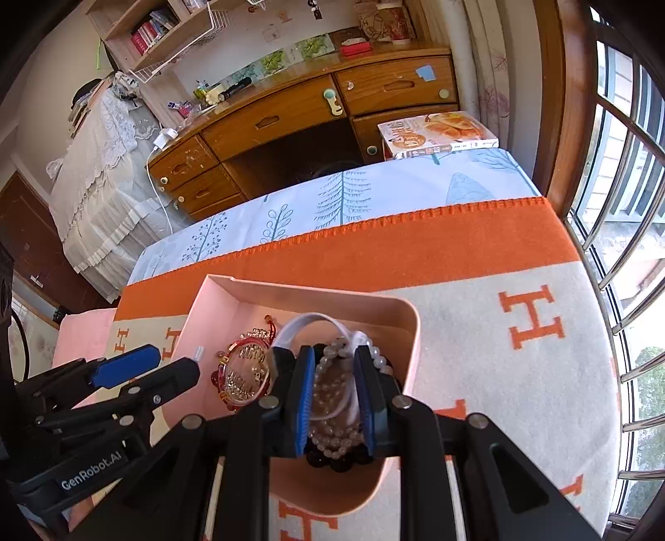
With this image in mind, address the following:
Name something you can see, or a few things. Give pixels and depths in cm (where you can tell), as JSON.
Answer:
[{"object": "bookshelf", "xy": [150, 29]}, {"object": "window", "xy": [624, 249]}, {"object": "wooden desk", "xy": [290, 121], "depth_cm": 66.1}, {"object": "blanket", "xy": [498, 333], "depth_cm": 14.6}]

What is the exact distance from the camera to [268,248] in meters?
0.27

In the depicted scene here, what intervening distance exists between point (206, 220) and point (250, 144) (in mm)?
536

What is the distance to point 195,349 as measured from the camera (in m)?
0.19

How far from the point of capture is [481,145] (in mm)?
403

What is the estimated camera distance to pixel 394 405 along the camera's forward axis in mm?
76

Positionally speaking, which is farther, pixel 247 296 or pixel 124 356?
pixel 247 296

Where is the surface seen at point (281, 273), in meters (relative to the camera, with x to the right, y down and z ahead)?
(-0.050, -0.013, 0.241)

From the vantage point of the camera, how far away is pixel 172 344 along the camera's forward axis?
25.1 cm

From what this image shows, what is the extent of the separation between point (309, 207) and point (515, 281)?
227 millimetres

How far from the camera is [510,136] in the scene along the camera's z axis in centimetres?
53.5

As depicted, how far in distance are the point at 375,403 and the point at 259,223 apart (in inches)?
10.84

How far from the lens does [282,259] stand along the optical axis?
0.821ft

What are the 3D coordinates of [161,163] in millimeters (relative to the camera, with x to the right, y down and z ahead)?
(-687, -494, 757)

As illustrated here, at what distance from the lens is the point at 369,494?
3.59 inches

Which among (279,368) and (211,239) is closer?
(279,368)

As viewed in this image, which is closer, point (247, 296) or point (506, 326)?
point (506, 326)

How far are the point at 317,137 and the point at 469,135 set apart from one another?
628 millimetres
